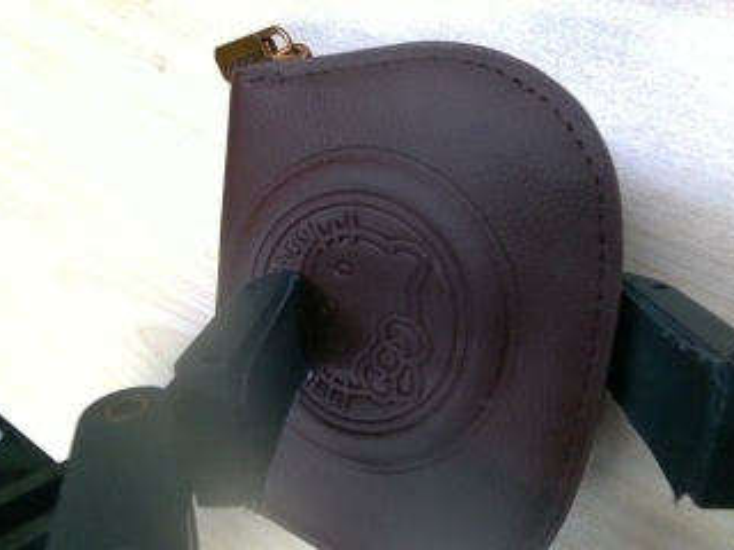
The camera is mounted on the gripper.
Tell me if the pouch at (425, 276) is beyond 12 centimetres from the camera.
no

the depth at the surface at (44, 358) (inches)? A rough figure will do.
8 inches

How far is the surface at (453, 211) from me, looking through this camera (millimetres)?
88 millimetres

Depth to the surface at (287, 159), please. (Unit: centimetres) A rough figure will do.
10 centimetres

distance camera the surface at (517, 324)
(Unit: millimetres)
85 millimetres

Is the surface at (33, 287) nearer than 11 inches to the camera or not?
yes

